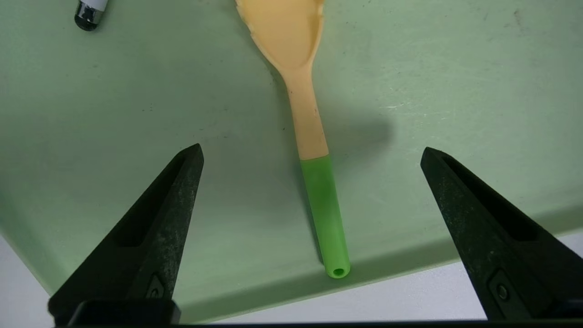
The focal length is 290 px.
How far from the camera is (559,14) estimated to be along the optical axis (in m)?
0.131

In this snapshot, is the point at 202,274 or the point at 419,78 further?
the point at 202,274

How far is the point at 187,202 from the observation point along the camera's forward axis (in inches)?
4.06

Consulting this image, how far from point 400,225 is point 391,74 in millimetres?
84

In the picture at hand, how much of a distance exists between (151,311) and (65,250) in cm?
15.5

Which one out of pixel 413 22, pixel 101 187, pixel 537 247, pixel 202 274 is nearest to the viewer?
pixel 537 247

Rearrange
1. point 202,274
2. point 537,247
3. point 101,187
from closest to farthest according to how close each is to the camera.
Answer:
1. point 537,247
2. point 101,187
3. point 202,274

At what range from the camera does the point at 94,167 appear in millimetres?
154

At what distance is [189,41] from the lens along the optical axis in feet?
0.436

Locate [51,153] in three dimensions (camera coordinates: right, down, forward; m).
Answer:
(-0.125, -0.007, 0.151)

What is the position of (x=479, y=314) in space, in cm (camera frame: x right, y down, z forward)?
(12.6, 9.9, 19.4)

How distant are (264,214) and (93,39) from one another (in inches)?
4.64

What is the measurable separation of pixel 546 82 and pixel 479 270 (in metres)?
0.112

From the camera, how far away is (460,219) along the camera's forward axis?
95 millimetres

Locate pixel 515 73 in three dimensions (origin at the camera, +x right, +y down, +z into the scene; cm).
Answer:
(10.8, -4.4, 13.9)

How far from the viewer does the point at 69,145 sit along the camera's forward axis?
0.490 ft

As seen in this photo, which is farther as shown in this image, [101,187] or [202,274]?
[202,274]

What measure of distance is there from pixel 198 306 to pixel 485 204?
0.562 feet

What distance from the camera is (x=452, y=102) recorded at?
0.144 m

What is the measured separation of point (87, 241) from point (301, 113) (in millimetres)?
146

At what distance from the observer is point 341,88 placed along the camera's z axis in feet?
0.462

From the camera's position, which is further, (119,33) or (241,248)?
(241,248)

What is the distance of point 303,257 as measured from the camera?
0.574ft
